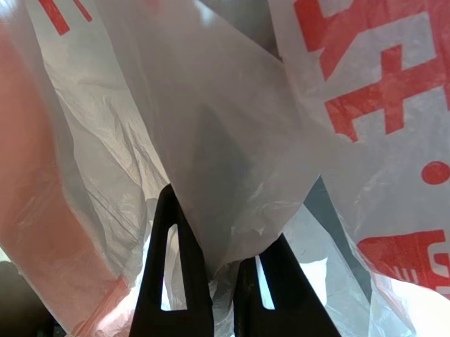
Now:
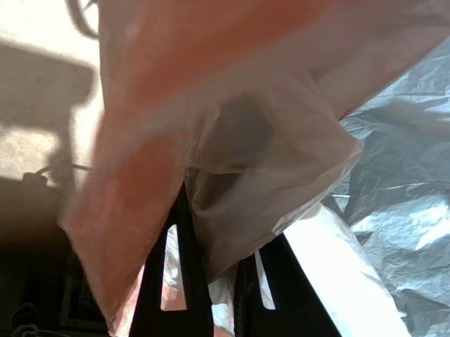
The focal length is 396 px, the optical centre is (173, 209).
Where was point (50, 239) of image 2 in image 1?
[16, 324]
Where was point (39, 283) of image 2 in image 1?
out of view
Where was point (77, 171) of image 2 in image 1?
hidden
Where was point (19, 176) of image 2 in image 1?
out of view
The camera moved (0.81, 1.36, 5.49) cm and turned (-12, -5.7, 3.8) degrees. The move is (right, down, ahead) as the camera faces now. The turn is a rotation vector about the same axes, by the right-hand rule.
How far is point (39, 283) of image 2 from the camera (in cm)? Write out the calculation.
In image 1: out of view, so can't triangulate
Depth by eye: about 45.5 cm
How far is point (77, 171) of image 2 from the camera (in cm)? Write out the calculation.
In image 1: hidden, so can't triangulate
Depth by eye: about 45.3 cm
